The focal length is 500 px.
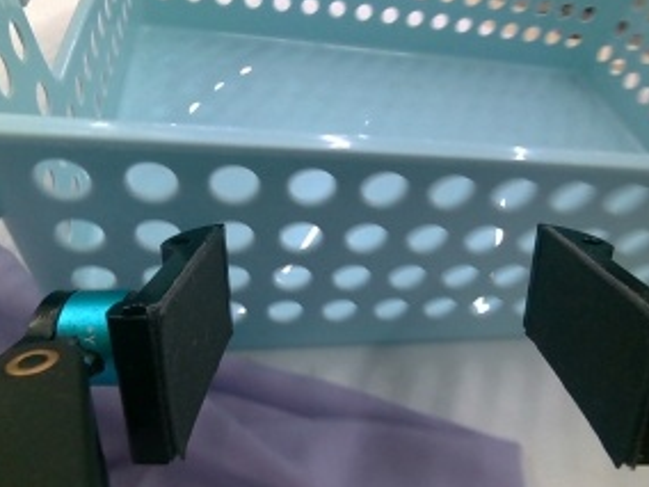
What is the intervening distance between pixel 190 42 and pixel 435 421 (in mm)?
231

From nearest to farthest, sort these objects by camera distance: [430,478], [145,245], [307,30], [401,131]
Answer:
[145,245], [430,478], [401,131], [307,30]

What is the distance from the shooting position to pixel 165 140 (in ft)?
0.26

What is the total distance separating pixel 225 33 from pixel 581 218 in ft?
0.77

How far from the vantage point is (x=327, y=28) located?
0.29 m

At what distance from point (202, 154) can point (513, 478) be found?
0.12 metres

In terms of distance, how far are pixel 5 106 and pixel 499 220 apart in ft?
0.39

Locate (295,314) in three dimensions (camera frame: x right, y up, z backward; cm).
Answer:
(-0.8, -1.9, -13.4)

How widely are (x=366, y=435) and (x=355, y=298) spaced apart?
39 millimetres

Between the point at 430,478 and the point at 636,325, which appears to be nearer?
the point at 636,325

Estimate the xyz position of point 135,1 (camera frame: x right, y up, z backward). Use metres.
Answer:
(-0.100, 0.129, -0.266)

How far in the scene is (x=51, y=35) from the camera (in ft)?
0.81

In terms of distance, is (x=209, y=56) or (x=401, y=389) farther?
(x=209, y=56)

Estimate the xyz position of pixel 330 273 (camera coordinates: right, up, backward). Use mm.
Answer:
(1, -7, -117)

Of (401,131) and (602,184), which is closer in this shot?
(602,184)

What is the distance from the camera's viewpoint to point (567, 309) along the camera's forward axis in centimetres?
9.2

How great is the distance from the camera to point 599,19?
1.012ft

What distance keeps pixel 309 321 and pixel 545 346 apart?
6.3cm

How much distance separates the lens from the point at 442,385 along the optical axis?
0.500 ft

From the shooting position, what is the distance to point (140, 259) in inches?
3.94

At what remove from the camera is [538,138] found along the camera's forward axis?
10.54 inches

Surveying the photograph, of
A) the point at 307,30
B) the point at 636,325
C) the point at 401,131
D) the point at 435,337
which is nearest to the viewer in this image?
the point at 636,325

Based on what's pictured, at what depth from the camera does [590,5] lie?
30.4cm
